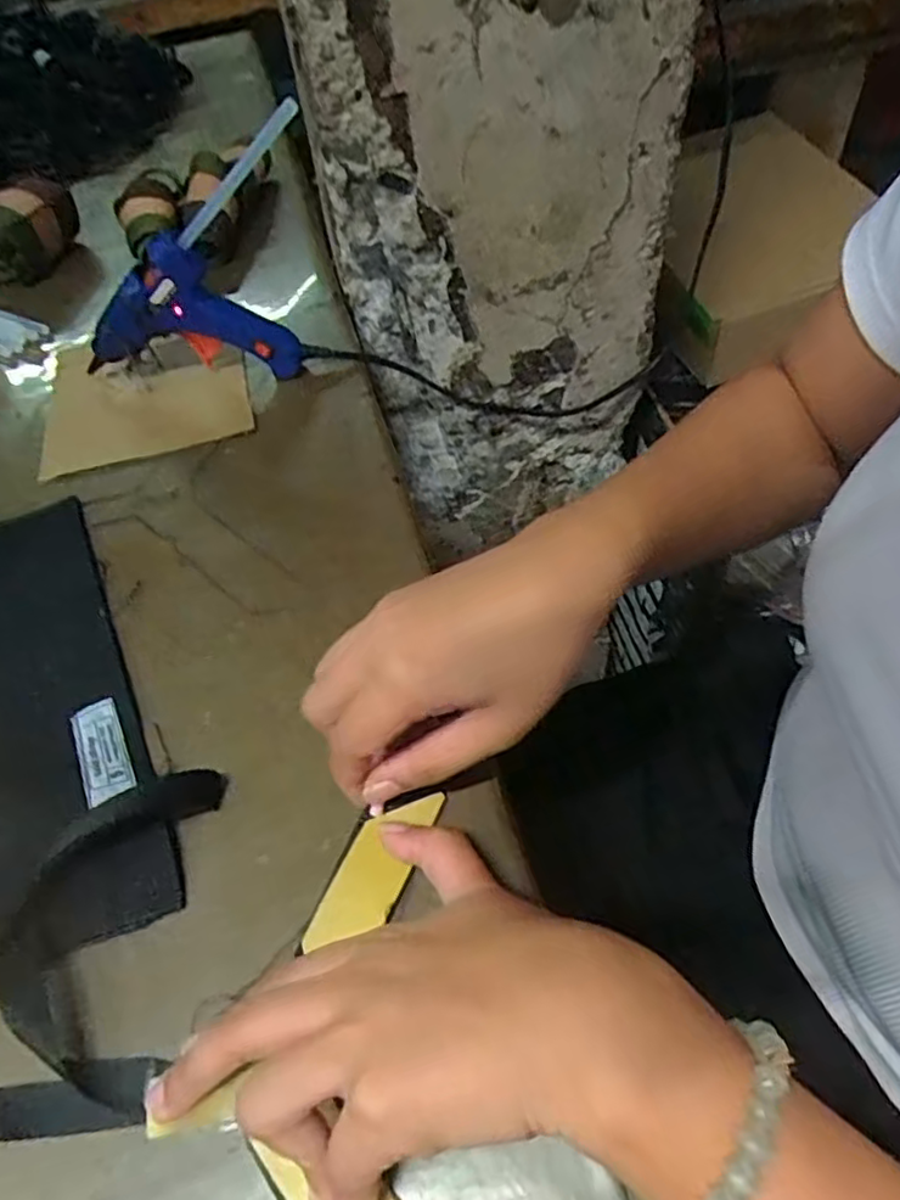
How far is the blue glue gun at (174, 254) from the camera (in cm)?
44.1
